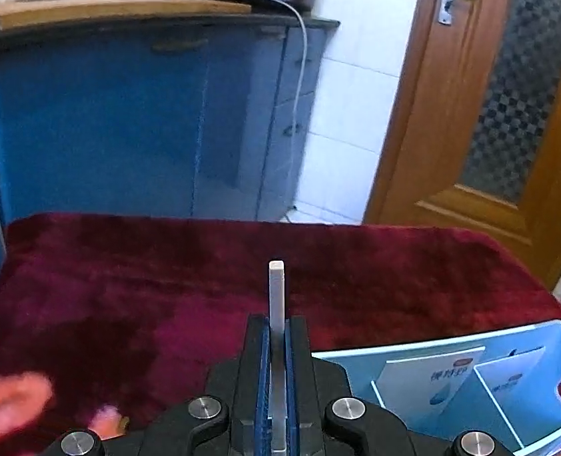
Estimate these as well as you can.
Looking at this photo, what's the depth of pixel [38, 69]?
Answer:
40.8cm.
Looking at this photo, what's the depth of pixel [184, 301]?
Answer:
32.6cm.
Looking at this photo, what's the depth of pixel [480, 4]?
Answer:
108.9cm.
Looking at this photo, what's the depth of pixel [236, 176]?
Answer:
107.8cm.
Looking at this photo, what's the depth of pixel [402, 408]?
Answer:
19.1cm.
